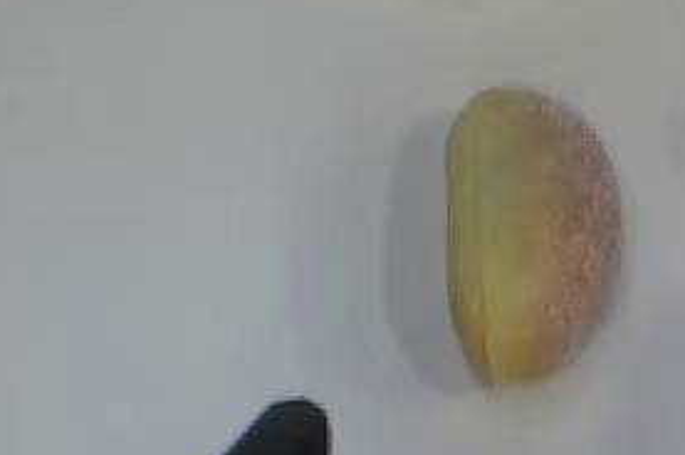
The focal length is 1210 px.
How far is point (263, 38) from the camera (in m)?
0.501
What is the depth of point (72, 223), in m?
0.442
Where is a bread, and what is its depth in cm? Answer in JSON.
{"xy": [532, 233], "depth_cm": 40.0}
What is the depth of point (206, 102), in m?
0.480
